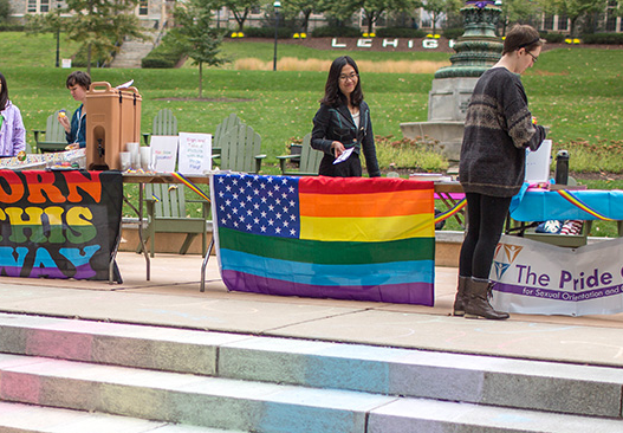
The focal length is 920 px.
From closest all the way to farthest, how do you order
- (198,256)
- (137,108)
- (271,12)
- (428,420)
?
1. (428,420)
2. (137,108)
3. (198,256)
4. (271,12)

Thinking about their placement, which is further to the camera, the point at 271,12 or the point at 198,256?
the point at 271,12

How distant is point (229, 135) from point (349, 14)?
43763mm

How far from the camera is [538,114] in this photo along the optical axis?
20.6m

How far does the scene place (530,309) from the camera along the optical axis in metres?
6.05

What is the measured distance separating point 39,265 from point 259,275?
185 cm

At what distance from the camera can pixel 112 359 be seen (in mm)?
4832

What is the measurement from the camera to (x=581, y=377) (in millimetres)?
4108

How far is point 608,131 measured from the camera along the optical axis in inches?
707

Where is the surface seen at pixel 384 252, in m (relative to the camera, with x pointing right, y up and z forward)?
(0.48, -0.24, 6.11)

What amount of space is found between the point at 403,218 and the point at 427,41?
1816 inches

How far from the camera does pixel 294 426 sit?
4.14 metres

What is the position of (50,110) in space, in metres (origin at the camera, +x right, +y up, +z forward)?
(-6.29, 2.55, 21.99)

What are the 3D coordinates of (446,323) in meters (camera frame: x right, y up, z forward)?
(0.80, -0.63, 5.52)

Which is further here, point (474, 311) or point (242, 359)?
point (474, 311)

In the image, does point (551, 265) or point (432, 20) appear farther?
point (432, 20)

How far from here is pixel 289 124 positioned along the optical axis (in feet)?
63.1

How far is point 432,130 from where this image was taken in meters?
14.1

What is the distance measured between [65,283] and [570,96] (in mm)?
20689

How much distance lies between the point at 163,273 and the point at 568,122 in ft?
43.7

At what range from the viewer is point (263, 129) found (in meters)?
18.7

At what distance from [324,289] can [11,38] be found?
51089 millimetres

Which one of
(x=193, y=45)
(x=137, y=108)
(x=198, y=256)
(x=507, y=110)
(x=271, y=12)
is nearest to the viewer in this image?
(x=507, y=110)
